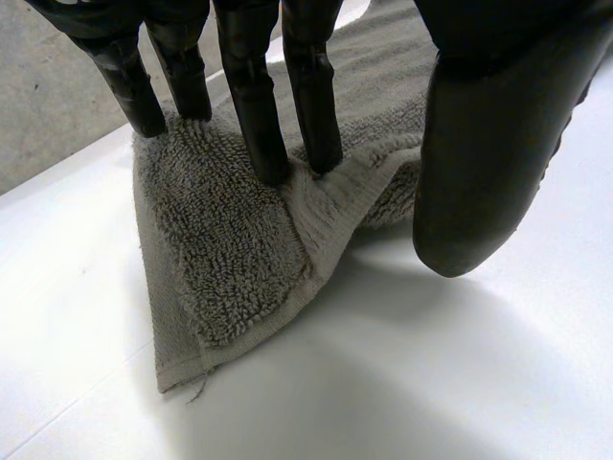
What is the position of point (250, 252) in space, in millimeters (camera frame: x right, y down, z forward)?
(-31, 11, 208)

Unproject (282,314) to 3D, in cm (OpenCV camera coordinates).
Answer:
(-1.4, 4.4, 20.2)

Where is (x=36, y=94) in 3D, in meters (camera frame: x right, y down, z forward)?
(-0.387, -0.199, 0.533)

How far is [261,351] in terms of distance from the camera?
199mm

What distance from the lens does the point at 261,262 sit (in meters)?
0.208

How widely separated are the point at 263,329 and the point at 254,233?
0.052 metres

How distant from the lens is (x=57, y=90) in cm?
54.6

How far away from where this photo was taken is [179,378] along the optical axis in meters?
0.197

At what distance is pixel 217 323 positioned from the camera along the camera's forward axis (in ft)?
0.657

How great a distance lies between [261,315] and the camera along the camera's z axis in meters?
0.202

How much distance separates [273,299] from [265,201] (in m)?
0.054

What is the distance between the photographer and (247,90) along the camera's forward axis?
0.132 metres

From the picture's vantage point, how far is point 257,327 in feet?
0.659

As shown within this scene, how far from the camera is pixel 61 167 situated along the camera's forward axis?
0.526 m
